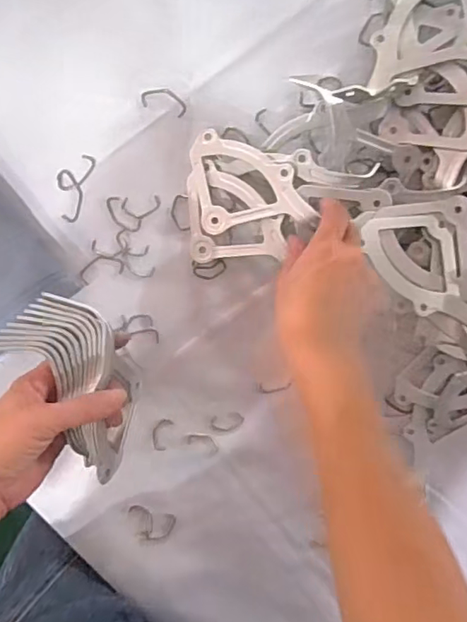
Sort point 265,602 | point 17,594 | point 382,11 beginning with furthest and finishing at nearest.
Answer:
point 265,602, point 17,594, point 382,11

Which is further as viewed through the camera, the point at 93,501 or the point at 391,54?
the point at 93,501

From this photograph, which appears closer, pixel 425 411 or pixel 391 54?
pixel 391 54

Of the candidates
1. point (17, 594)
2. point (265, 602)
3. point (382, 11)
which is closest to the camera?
point (382, 11)

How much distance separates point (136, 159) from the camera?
470 mm

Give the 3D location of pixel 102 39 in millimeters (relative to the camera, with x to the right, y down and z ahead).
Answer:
(-112, -232, 448)

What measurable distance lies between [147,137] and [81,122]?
58 millimetres

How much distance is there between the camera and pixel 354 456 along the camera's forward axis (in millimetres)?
338

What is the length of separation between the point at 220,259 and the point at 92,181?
133 millimetres

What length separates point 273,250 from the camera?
464mm

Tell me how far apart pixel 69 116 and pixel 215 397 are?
0.286 m

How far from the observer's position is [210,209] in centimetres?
46.8

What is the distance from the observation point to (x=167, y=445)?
52.0 cm

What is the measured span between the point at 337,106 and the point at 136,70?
17.4 centimetres

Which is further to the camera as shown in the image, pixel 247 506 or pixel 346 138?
pixel 247 506

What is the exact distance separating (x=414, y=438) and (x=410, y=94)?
0.316 m

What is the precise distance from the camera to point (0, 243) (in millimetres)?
451

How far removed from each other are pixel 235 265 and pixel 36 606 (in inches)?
13.64

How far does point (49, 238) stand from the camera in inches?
18.65

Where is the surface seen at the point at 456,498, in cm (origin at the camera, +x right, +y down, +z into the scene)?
(21.6, 18.2, 54.2)

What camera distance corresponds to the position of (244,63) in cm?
46.0

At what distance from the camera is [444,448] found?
53.5cm

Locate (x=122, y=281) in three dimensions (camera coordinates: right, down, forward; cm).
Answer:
(-10.2, -2.8, 49.0)
